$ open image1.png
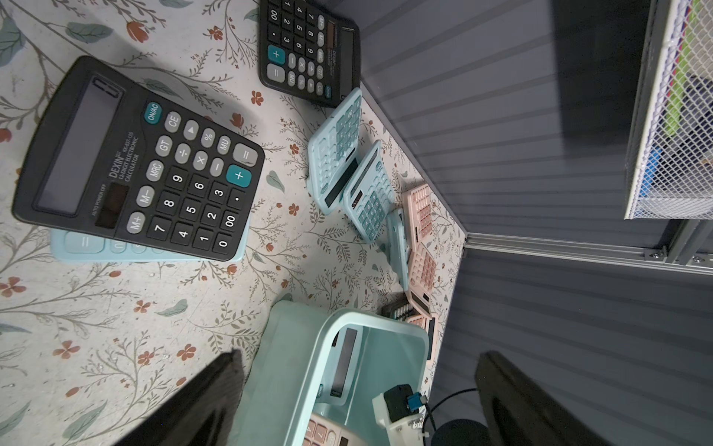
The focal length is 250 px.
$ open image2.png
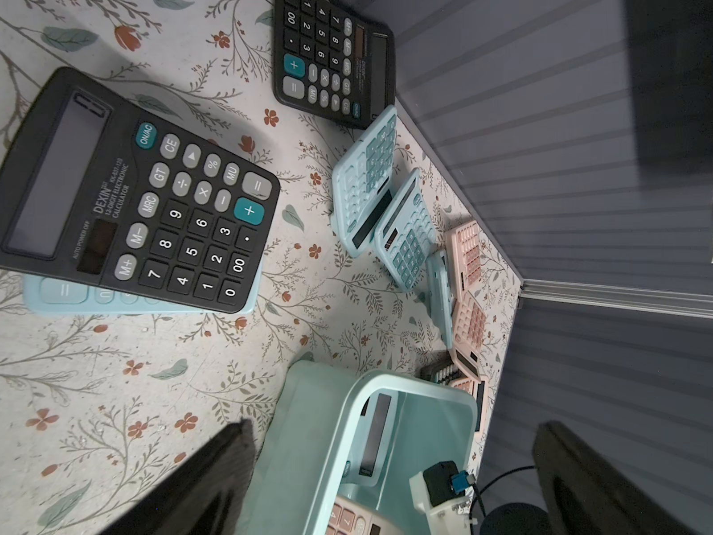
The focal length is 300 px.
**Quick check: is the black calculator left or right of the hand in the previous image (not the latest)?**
left

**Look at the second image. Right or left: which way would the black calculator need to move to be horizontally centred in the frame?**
right

